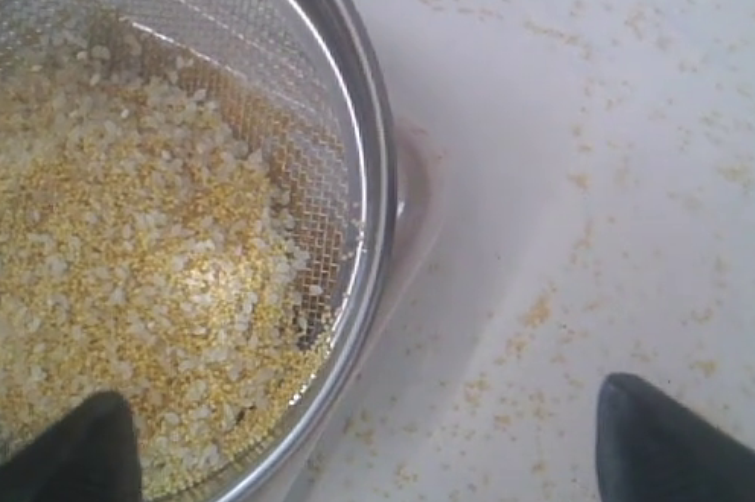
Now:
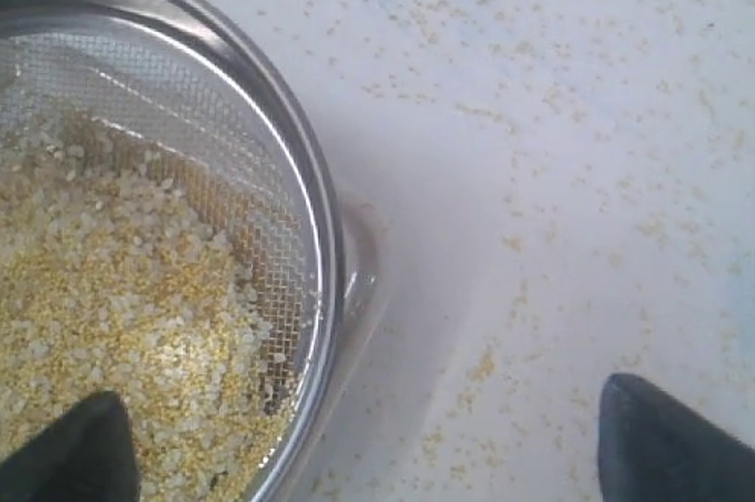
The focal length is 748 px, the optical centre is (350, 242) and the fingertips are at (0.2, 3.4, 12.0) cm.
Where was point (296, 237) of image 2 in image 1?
[339, 161]
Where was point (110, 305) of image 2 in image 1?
[134, 222]
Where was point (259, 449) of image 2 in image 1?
[290, 385]
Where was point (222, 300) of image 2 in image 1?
[256, 225]
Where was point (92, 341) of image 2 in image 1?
[114, 260]
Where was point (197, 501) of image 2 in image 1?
[222, 435]
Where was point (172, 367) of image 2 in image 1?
[200, 293]
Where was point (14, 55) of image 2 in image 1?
out of view
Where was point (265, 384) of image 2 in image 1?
[299, 317]
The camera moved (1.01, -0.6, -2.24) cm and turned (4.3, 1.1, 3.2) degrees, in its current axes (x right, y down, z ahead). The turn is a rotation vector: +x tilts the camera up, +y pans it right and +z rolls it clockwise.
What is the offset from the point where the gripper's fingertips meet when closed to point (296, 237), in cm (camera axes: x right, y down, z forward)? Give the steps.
In image 1: (339, 161)
Lens distortion: small
With the camera's turn undone = (339, 161) rotated by (-4.3, -1.1, -3.2) degrees = (322, 219)
Disparity in x = 322 - 296 = 26 px
Pixels from centre = 322 - 350 = -28 px
Depth = (focal length · move right - pixels from centre · move ahead) / disparity = (748 · 1.01 - (-28) · (-2.24)) / 26 = (755.48 - 62.72) / 26 = 692.76 / 26 = 26.6 cm
Right of the camera = (x - centre x) · depth / focal length = (296 - 350) · 26.6 / 748 = -1.9 cm
Down from the camera = (y - centre y) · depth / focal length = (237 - 242) · 26.6 / 748 = -0.2 cm
Offset = (right, down, depth) - fingertips = (-1.9, -0.2, 26.6) - (0.2, 3.4, 12.0) = (-2.1, -3.6, 14.6) cm
Between the fingers? no
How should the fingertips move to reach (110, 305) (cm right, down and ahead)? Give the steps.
In image 1: (134, 222)
Lens distortion: small
With the camera's turn undone = (134, 222) rotated by (-4.3, -1.1, -3.2) degrees = (119, 291)
Disparity in y = 291 - 305 = -14 px
Pixels from centre = 291 - 242 = 49 px
Depth = (focal length · move down - pixels from centre · move ahead) / disparity = (748 · (-0.6) - 49 · (-2.24)) / (-14) = (-448.8 - (-109.76)) / (-14) = -339.04 / (-14) = 24.2 cm
Right of the camera = (x - centre x) · depth / focal length = (110 - 350) · 24.2 / 748 = -7.8 cm
Down from the camera = (y - centre y) · depth / focal length = (305 - 242) · 24.2 / 748 = 2.0 cm
Offset = (right, down, depth) - fingertips = (-7.8, 2.0, 24.2) - (0.2, 3.4, 12.0) = (-8.0, -1.4, 12.2) cm
Between the fingers? no
